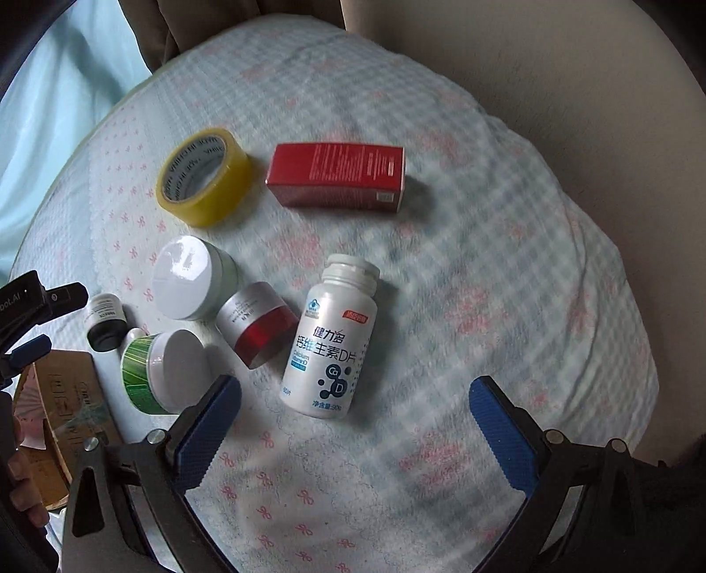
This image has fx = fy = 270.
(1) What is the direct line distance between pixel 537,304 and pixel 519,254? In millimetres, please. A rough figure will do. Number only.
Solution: 47
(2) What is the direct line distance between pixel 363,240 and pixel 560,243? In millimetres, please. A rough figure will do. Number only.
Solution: 194
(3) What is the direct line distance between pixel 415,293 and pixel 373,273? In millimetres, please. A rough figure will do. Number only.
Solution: 45
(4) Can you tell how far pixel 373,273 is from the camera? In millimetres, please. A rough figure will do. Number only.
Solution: 190
